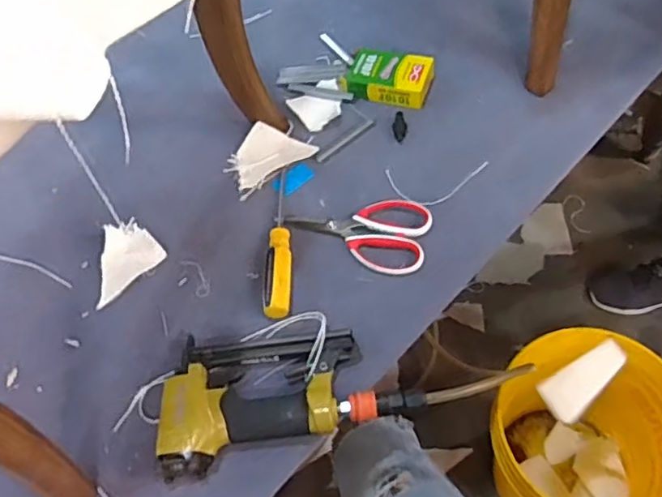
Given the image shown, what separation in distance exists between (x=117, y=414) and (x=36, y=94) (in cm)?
38.2

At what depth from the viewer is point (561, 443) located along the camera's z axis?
1.277 metres

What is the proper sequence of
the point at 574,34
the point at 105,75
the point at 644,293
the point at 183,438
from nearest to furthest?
the point at 105,75 < the point at 183,438 < the point at 574,34 < the point at 644,293

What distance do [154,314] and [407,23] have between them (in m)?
0.607

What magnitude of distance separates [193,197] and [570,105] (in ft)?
1.743

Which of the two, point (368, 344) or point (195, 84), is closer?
point (368, 344)

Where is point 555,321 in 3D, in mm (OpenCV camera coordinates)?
(569, 184, 1490)

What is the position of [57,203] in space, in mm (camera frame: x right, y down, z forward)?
(-356, -60, 807)

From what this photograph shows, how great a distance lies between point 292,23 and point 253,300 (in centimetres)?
53.3

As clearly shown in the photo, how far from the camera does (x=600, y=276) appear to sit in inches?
59.43

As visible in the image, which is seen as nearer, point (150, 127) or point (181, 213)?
point (181, 213)

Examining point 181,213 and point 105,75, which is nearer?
point 105,75

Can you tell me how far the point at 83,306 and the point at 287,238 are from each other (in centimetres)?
24.5

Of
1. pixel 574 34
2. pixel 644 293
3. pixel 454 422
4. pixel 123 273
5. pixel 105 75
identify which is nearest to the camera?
pixel 105 75

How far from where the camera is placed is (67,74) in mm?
383

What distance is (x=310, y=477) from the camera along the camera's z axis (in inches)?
52.20

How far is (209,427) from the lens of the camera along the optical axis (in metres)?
0.583

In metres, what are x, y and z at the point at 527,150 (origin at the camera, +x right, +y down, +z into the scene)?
(0.263, -0.131, 0.780)

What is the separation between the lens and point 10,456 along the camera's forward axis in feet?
1.603

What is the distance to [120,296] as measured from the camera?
0.711 metres

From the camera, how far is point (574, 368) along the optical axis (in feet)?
3.003

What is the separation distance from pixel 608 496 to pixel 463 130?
824mm

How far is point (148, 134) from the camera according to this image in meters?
0.950
